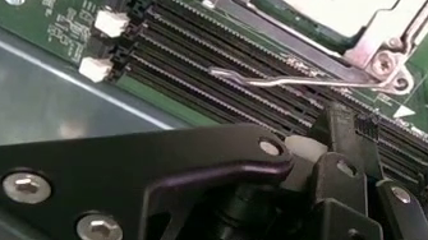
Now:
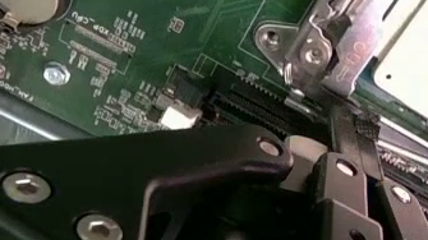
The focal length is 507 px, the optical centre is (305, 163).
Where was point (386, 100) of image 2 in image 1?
[281, 7]
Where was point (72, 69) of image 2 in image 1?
out of view
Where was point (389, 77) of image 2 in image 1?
out of view
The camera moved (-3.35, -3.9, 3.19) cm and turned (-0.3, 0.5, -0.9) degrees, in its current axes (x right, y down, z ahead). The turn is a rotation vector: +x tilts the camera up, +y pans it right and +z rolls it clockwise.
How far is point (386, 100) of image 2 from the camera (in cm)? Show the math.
In image 1: (281, 7)
Lens distortion: small
Corrected for the turn = (281, 7) rotated by (0.3, -0.5, 0.9) degrees = (279, 4)
Disparity in x = 279 - 386 = -107 px
Pixels from centre = 279 - 305 = -26 px
Depth = (focal length · move right - pixels from centre · move ahead) / disparity = (507 · (-3.35) - (-26) · 3.19) / (-107) = (-1698.45 - (-82.94)) / (-107) = -1615.51 / (-107) = 15.1 cm
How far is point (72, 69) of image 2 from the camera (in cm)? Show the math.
In image 1: out of view, so can't triangulate
Estimated depth ≈ 15.8 cm
